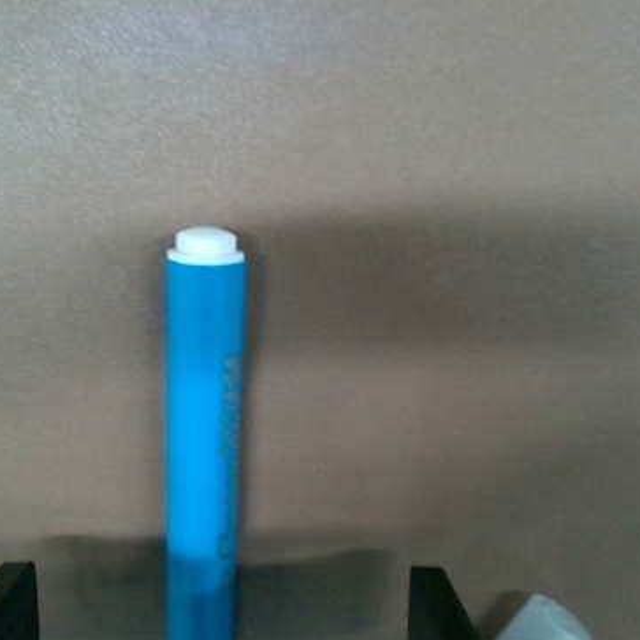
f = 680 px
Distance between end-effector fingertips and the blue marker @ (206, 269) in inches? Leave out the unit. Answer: 3.1
